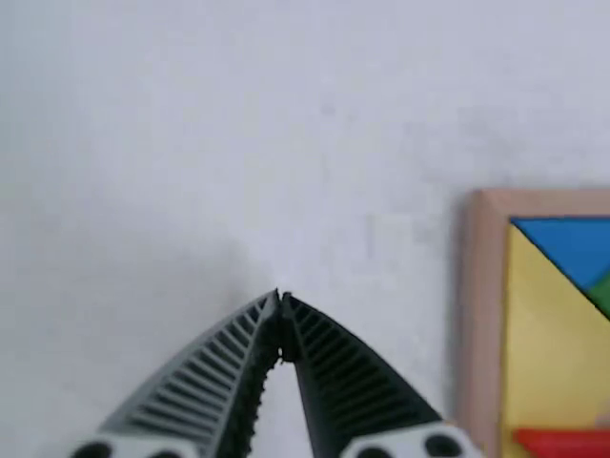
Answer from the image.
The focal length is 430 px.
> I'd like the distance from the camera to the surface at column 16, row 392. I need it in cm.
14.3 centimetres
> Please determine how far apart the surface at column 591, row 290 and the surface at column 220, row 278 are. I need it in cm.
11.8 centimetres
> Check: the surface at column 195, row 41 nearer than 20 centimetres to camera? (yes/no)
yes
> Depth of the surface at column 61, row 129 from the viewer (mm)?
141 millimetres
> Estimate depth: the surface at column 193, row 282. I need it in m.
0.142 metres
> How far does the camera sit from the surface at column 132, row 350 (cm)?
14.3 centimetres
